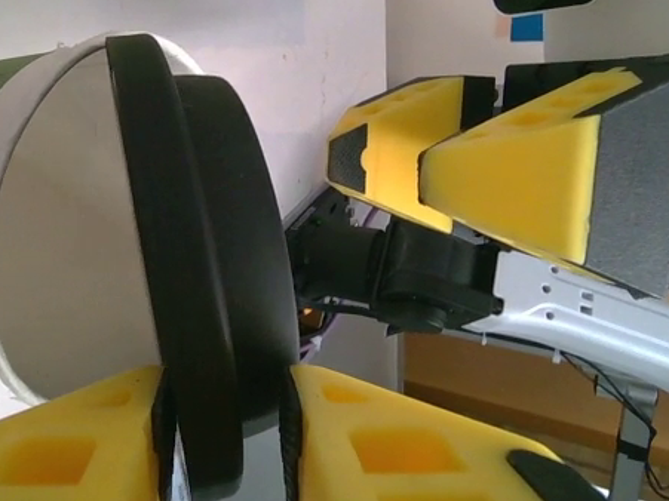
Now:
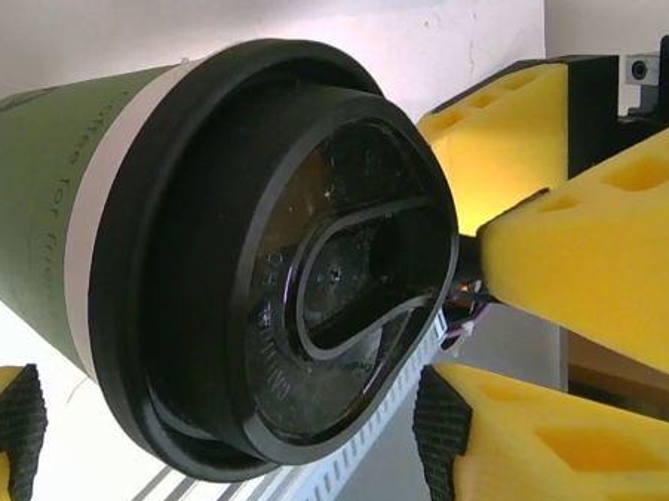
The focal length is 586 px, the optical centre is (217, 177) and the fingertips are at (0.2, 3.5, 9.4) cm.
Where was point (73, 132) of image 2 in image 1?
out of view
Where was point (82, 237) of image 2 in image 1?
out of view
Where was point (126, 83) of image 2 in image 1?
[1, 68]
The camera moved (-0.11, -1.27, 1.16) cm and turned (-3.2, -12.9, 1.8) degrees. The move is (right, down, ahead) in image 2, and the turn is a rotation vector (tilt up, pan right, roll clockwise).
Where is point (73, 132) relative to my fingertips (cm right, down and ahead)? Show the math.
Match in image 1: out of view, so can't triangulate
Estimated depth ~ 11.8 cm
Right of the camera = (x - centre x) * depth / focal length = (73 - 217) * 11.8 / 586 = -2.9 cm
Down from the camera = (y - centre y) * depth / focal length = (132 - 177) * 11.8 / 586 = -0.9 cm
From the fingertips = (right, down, depth) - fingertips = (-2.9, -0.9, 11.8) - (0.2, 3.5, 9.4) = (-3.1, -4.4, 2.4) cm
If I closed now, would that point be between the fingertips? no
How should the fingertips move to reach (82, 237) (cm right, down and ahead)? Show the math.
Match in image 1: out of view, so can't triangulate
Estimated depth ~ 10.0 cm
Right of the camera = (x - centre x) * depth / focal length = (82 - 217) * 10.0 / 586 = -2.3 cm
Down from the camera = (y - centre y) * depth / focal length = (237 - 177) * 10.0 / 586 = 1.0 cm
From the fingertips = (right, down, depth) - fingertips = (-2.3, 1.0, 10.0) - (0.2, 3.5, 9.4) = (-2.5, -2.5, 0.6) cm
If I closed now, would that point be between the fingertips? no
